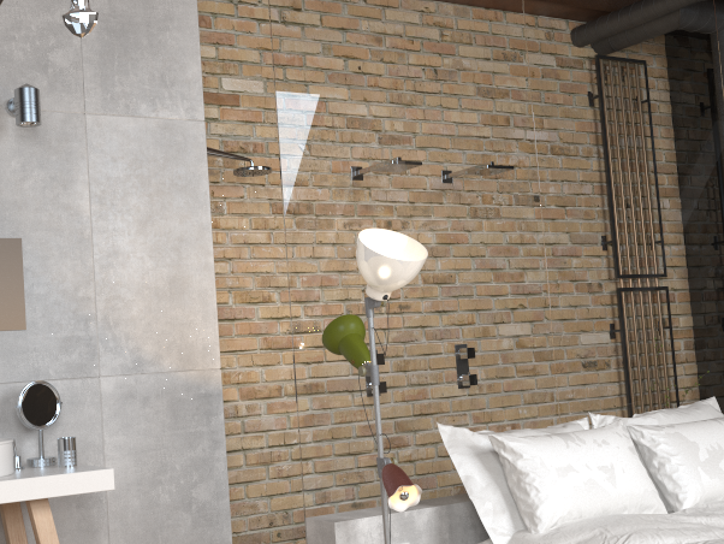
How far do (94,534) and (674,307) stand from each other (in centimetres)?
308

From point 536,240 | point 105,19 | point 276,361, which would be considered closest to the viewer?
point 105,19

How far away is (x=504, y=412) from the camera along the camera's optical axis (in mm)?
4829

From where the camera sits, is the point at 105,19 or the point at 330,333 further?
the point at 105,19

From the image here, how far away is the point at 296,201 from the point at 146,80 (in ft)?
3.18

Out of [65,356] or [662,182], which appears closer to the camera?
[65,356]

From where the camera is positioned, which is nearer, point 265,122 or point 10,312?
point 10,312

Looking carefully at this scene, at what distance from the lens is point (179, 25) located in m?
4.82

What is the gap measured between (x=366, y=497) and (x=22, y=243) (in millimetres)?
1752

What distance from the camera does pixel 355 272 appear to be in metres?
4.45

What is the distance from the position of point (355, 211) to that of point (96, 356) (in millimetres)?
1249

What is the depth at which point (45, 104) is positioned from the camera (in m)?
4.40

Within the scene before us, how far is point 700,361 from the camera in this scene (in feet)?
18.4

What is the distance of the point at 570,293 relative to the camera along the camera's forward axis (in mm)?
5145

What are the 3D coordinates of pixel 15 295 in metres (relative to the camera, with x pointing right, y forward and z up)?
(-1.41, 4.24, -0.09)

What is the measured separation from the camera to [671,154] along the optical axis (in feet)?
18.6

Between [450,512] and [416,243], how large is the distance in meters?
1.13

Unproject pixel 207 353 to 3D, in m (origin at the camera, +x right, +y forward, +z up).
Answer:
(-0.69, 4.71, -0.36)

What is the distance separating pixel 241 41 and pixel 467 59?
1.25 meters

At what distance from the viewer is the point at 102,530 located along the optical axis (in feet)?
14.3

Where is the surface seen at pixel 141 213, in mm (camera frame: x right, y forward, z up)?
(-964, 4604, 256)

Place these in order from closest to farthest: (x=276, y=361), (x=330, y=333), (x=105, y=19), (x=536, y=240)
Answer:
(x=330, y=333) → (x=105, y=19) → (x=536, y=240) → (x=276, y=361)

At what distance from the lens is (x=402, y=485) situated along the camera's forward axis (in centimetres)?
380
